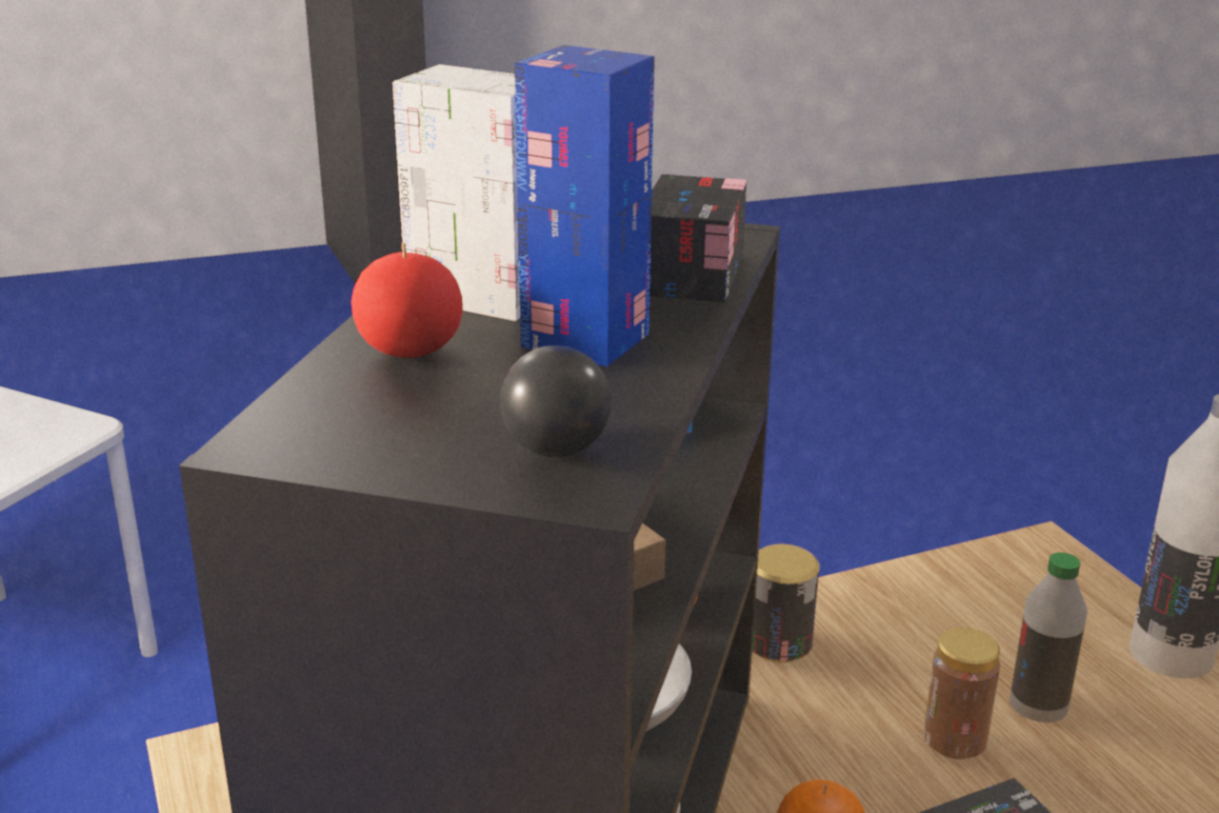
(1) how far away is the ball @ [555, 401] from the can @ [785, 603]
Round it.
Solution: Around 0.7 m, point to point.
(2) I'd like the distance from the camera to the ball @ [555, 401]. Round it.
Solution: Close to 0.8 m.
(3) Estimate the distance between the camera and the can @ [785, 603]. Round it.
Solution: About 1.5 m.
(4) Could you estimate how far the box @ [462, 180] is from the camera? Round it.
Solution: Estimated at 1.0 m.
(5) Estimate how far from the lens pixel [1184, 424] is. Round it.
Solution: Maybe 3.3 m.
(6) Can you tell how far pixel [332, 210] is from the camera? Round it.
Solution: Close to 4.2 m.
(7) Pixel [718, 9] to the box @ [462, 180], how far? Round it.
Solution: Just about 3.7 m.
